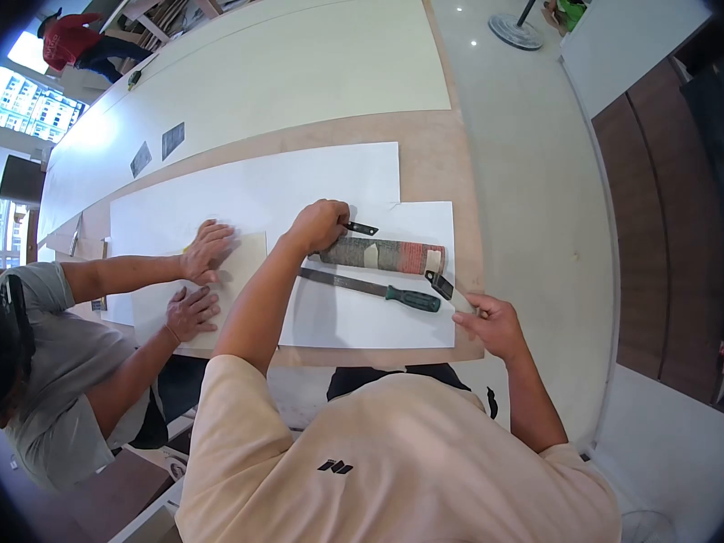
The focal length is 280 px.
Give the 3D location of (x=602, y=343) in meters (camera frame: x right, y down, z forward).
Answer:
(1.430, 0.429, 1.160)

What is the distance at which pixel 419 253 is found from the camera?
0.484 meters

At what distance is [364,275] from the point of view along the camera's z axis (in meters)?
0.538

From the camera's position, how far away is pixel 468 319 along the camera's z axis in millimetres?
403

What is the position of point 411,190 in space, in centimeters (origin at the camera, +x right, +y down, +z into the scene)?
(9.6, -15.9, 52.7)

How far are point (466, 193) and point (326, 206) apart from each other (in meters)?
0.273

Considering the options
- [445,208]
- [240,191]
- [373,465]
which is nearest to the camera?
[373,465]

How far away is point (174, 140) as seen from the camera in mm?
613

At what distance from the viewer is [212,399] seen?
24.7cm

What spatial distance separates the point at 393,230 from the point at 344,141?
0.221m

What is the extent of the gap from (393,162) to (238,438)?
519 mm

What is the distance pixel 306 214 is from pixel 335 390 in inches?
20.81

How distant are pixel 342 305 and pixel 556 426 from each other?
1.477 feet

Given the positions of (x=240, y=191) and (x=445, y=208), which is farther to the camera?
(x=240, y=191)

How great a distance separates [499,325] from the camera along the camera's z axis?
375mm

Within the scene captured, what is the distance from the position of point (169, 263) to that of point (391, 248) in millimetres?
486

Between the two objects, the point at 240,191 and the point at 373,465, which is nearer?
the point at 373,465

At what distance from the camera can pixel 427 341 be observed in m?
0.515

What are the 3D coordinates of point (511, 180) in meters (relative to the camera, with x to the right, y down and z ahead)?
(0.736, -0.457, 1.185)

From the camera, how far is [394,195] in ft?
1.745

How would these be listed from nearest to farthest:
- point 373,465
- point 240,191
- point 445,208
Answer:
point 373,465, point 445,208, point 240,191

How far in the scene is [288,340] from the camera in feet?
1.849

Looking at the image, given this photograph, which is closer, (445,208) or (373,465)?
(373,465)
